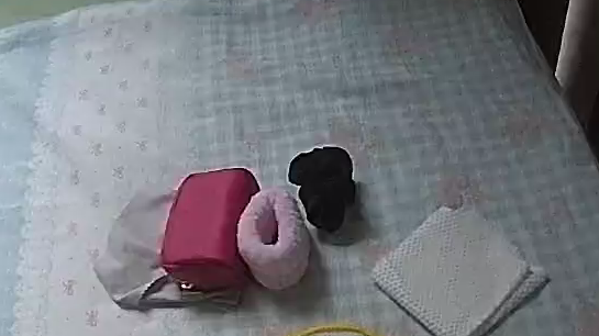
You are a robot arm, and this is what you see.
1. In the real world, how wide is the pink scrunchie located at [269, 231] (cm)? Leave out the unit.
5.6
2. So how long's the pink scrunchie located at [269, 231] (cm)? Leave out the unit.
8.0
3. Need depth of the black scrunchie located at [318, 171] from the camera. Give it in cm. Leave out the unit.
55.8
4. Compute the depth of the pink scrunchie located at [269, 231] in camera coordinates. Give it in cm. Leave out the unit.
53.8
